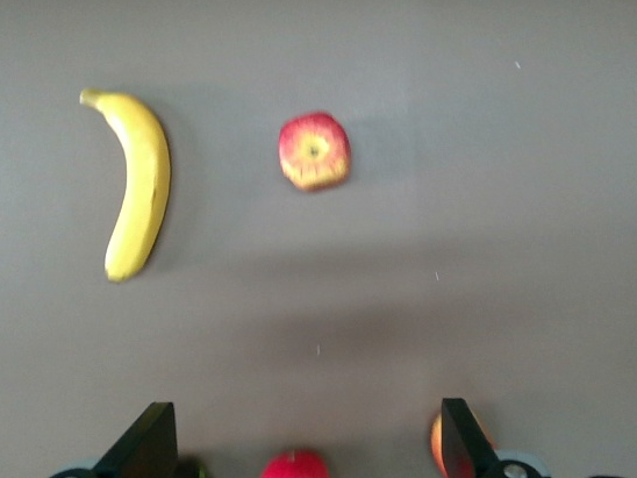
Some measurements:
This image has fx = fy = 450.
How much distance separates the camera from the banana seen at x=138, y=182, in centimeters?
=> 44.4 cm
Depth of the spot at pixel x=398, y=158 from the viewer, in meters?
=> 0.452 m
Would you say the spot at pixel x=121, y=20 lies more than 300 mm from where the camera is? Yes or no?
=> yes
